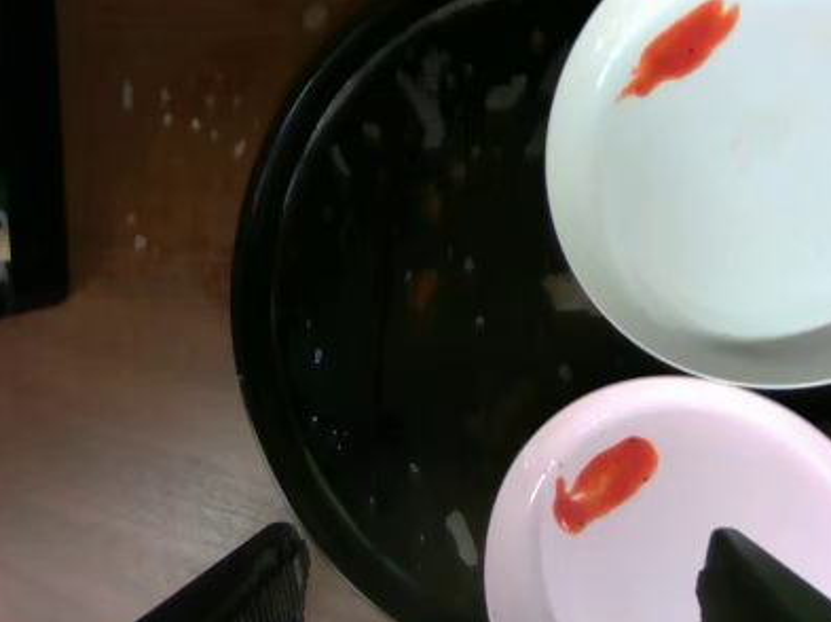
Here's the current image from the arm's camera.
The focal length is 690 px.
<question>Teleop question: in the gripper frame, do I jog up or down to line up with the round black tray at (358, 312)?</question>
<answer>In the tool frame, the vertical direction toward the round black tray at (358, 312) is down.</answer>
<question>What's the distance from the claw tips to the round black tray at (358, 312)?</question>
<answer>Right now, the round black tray at (358, 312) is 30.6 centimeters from the gripper tips.</answer>
